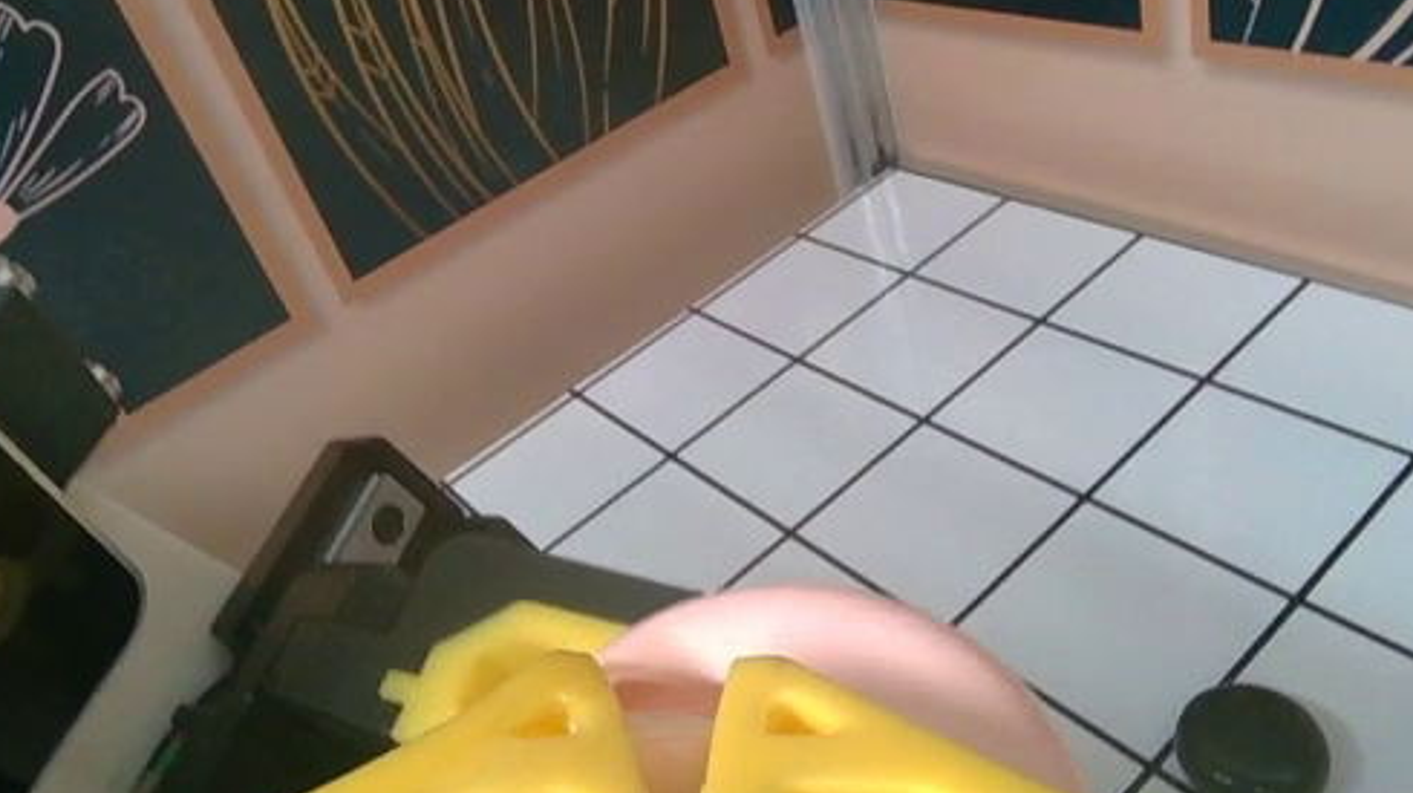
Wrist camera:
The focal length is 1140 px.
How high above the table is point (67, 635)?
34.1 centimetres

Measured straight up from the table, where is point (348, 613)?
31.7 centimetres

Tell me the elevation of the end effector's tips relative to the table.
33.2 centimetres

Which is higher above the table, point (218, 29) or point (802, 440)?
point (218, 29)

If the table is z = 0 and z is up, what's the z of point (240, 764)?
30.9 centimetres

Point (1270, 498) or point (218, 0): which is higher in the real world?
point (218, 0)

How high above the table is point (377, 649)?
31.6 centimetres

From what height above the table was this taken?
40.9 centimetres

